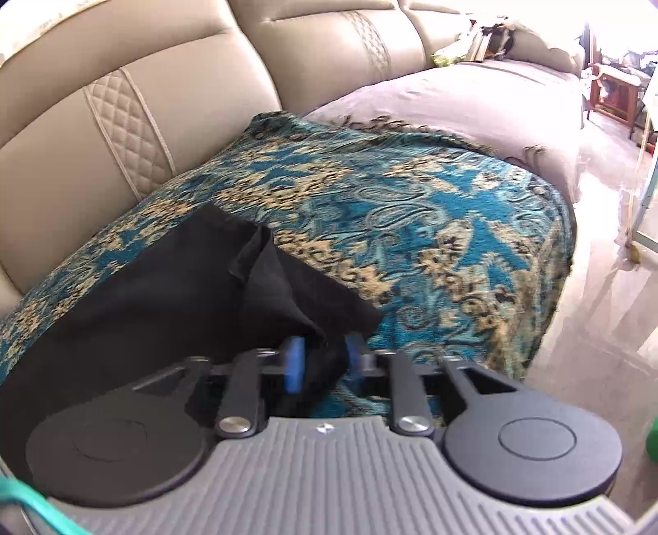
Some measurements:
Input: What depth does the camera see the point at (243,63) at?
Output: Around 49.0 cm.
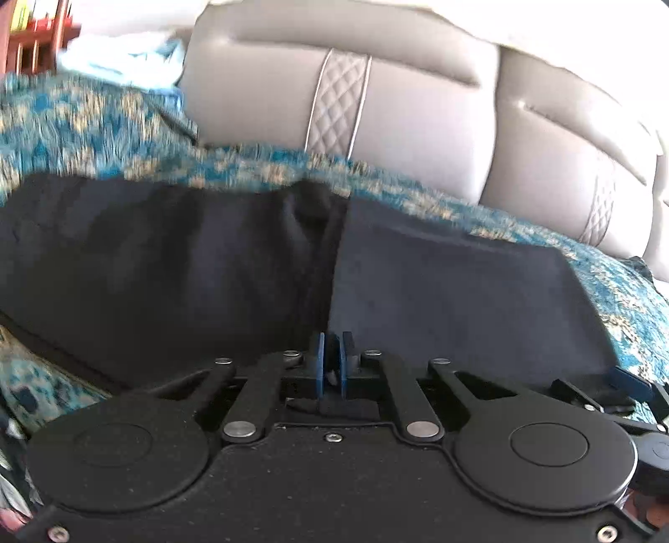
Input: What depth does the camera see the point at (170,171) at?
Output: Around 39.7 cm.
